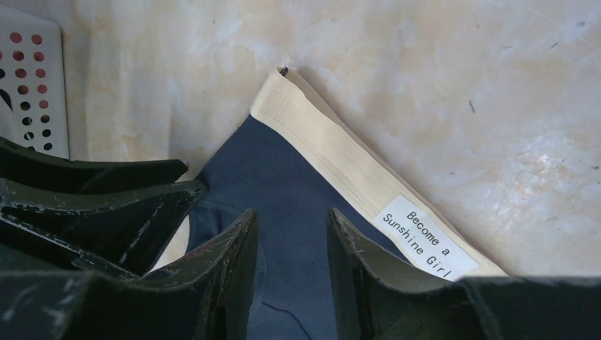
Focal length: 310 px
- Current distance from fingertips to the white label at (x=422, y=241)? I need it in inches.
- 3.8 inches.
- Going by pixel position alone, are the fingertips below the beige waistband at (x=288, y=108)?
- Yes.
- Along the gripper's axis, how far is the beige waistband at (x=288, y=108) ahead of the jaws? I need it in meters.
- 0.080 meters.
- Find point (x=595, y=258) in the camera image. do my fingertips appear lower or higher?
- Higher.
